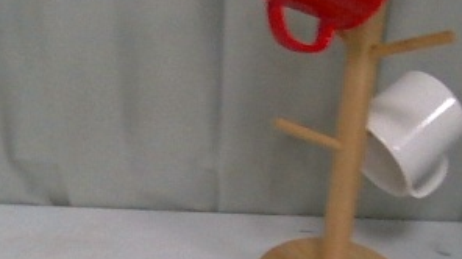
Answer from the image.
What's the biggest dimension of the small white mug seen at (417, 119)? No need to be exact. approximately 9 cm
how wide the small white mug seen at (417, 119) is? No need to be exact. approximately 6 cm
